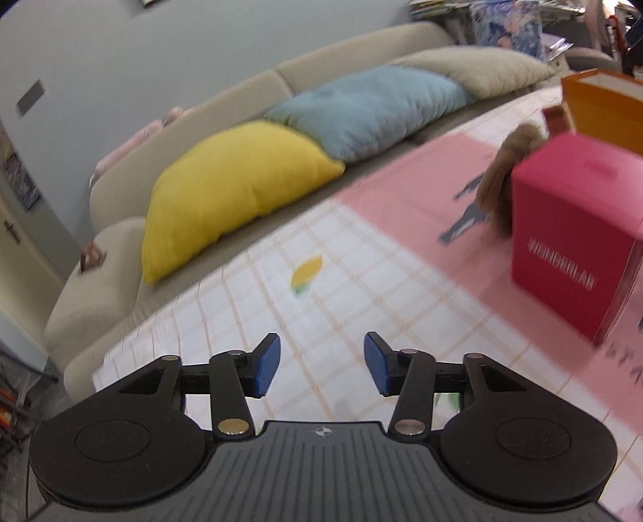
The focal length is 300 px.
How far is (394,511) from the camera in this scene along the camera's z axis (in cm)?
3.7

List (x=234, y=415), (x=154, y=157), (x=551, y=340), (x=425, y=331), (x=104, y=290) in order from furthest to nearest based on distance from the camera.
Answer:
1. (x=154, y=157)
2. (x=104, y=290)
3. (x=425, y=331)
4. (x=551, y=340)
5. (x=234, y=415)

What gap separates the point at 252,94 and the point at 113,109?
65.4 cm

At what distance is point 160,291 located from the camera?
21.25 inches

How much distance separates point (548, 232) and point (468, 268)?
12.2 cm

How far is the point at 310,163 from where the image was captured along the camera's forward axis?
52.3 cm

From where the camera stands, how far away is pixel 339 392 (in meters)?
0.25

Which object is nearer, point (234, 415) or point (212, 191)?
point (234, 415)

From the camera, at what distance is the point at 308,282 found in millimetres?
374

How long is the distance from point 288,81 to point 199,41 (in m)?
0.48

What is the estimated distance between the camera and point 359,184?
1.660 ft

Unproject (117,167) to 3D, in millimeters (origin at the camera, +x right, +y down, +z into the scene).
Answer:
(-855, -421, 985)

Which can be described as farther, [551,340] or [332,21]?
[332,21]

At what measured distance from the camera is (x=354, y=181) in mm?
545

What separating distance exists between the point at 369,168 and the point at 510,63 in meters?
0.58

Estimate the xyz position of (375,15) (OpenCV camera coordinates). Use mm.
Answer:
(284, -1362, 1172)

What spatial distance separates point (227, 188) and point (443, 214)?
0.37 m

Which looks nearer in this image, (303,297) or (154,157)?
(303,297)

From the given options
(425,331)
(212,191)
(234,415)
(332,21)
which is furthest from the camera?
(332,21)

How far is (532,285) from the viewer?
0.729ft

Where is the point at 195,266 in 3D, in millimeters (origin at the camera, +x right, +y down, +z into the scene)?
(-244, -2, 538)

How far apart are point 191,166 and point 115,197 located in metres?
0.65

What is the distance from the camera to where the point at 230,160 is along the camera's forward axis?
554mm
